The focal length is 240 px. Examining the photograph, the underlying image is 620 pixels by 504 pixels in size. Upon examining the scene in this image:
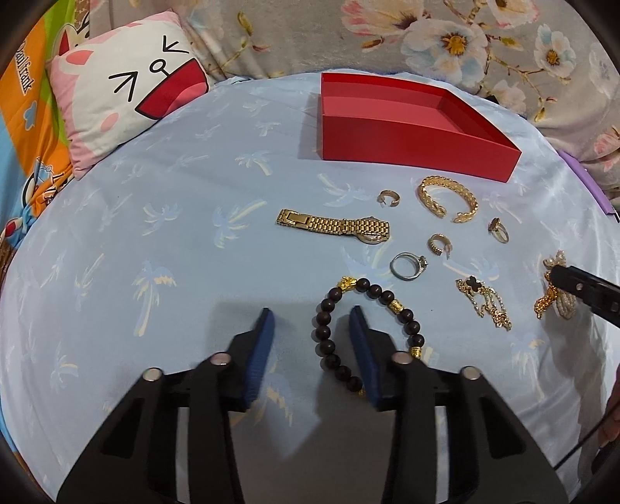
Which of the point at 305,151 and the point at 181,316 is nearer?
the point at 181,316

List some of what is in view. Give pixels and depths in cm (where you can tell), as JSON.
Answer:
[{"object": "floral grey blanket", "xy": [348, 35]}, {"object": "open red cardboard box", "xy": [407, 131], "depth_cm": 19.1}, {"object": "gold link watch", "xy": [333, 226], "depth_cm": 16.6}, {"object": "gold cuff bangle", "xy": [445, 197]}]

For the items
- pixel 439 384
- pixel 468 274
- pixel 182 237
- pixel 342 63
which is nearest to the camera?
pixel 439 384

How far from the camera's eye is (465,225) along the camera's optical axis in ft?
0.561

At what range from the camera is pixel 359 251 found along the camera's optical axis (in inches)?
6.13

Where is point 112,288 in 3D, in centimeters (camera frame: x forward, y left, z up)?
(13.6, 15.4, -2.8)

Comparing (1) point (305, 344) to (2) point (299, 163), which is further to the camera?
(2) point (299, 163)

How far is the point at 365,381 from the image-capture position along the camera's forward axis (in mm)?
80

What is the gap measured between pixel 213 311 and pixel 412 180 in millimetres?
202

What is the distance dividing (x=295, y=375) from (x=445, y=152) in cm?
24.1

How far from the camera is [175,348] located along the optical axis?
0.114m

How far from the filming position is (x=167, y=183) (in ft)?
0.706

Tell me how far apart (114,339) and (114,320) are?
1.5cm

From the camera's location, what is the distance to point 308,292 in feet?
0.451

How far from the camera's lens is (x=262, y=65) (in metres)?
0.442

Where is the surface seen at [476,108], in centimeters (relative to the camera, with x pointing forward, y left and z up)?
(34.0, -34.7, 29.9)

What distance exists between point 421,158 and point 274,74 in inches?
18.46

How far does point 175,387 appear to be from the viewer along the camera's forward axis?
65mm
